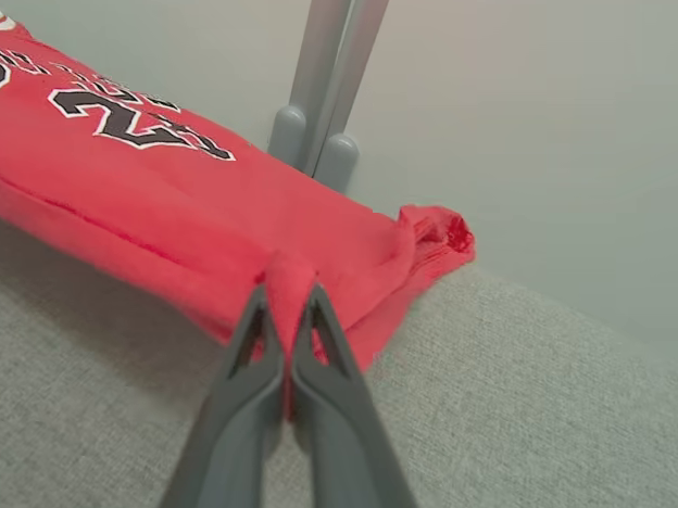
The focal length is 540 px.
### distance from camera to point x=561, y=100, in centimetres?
Its depth is about 50.0 centimetres.

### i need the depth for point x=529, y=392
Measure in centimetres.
I'd say 25.3 centimetres.

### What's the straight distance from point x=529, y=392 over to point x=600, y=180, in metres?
approx 0.339 metres

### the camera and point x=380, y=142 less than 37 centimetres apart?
Nope

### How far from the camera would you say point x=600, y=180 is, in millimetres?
Around 526 millimetres.

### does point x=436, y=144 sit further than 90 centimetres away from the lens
Nope

